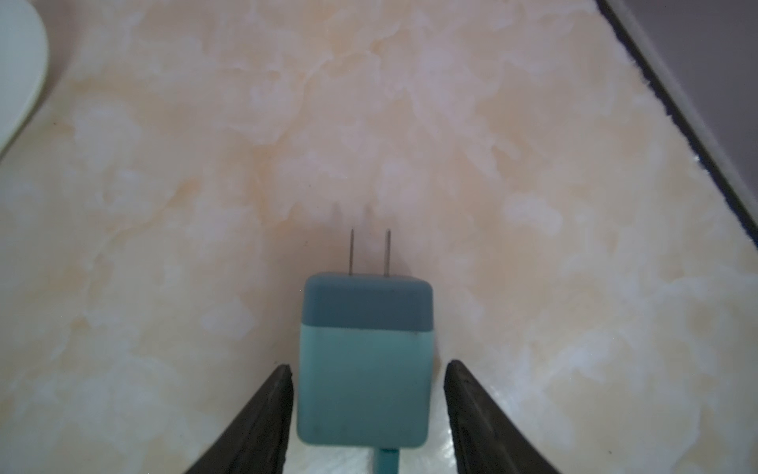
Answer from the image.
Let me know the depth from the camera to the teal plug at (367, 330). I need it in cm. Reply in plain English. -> Seen from the camera, the teal plug lies at a depth of 8.0cm.
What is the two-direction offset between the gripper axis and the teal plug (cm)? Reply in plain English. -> Along its own axes, the gripper should go toward the teal plug by 0.1cm right and 2.5cm up.
